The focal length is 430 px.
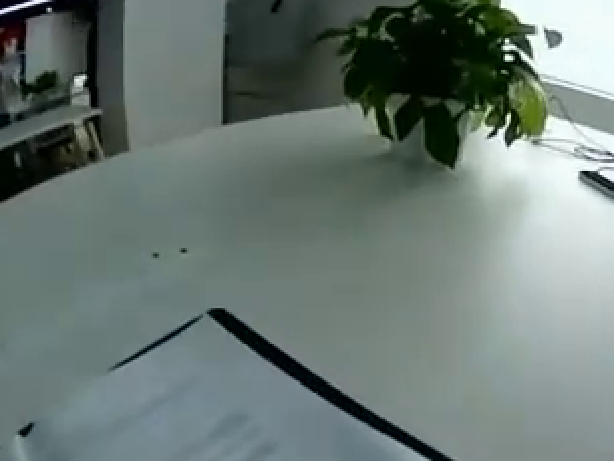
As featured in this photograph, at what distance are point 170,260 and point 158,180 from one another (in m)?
0.315

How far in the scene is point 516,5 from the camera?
1910mm

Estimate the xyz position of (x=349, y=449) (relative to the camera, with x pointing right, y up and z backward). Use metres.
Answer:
(0.018, -0.119, -0.211)

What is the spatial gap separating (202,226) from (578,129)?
4.473 ft

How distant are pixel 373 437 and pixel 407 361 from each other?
0.082m

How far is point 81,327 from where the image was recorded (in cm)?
34.8

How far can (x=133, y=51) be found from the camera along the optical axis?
2.311 meters

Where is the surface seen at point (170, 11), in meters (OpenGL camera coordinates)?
(-0.959, 1.395, -2.358)

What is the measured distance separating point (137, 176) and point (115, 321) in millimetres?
458

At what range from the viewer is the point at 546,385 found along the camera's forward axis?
9.74 inches

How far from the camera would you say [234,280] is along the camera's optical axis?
0.399 metres

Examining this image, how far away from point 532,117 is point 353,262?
0.501m

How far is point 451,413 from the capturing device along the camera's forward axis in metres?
0.237

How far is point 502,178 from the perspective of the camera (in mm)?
673

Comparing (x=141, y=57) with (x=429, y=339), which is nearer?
(x=429, y=339)

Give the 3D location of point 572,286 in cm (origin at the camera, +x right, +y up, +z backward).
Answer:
(26.1, -5.0, -35.9)

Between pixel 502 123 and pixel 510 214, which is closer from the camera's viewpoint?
pixel 510 214

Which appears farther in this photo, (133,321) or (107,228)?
(107,228)

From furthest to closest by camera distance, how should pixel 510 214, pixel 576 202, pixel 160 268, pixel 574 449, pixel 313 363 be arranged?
pixel 576 202, pixel 510 214, pixel 160 268, pixel 313 363, pixel 574 449

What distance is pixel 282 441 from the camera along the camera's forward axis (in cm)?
22.1

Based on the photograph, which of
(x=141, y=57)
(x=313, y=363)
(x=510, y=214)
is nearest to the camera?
(x=313, y=363)

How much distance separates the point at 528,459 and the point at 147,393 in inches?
9.82

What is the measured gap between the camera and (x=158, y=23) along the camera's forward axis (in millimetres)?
2341
